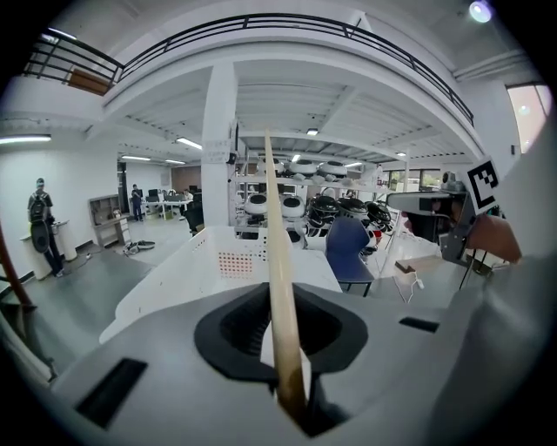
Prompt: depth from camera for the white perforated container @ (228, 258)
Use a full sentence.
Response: In this image, the depth of the white perforated container @ (228, 258) is roughly 43.5 cm.

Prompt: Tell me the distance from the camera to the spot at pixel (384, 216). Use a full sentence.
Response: In camera coordinates, the spot at pixel (384, 216) has a depth of 131.1 cm.

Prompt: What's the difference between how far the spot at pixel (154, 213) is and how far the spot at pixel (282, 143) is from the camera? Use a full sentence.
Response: Behind the spot at pixel (282, 143), at a greater camera distance, sits the spot at pixel (154, 213), by 311.6 cm.

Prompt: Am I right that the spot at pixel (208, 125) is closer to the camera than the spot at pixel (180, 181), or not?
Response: Yes.

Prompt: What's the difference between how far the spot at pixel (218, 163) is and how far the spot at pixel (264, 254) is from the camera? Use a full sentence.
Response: The range offset of the spot at pixel (218, 163) beyond the spot at pixel (264, 254) is 61.3 cm.

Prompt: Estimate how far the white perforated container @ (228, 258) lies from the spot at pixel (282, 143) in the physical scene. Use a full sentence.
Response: The distance of the spot at pixel (282, 143) from the white perforated container @ (228, 258) is about 131.8 cm.

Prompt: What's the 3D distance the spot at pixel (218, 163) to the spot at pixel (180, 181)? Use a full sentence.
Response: Between the spot at pixel (218, 163) and the spot at pixel (180, 181), the distance is 482.9 cm.

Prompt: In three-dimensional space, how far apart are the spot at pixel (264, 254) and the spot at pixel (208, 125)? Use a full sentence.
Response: The 3D distance between the spot at pixel (264, 254) and the spot at pixel (208, 125) comes to 122.0 cm.

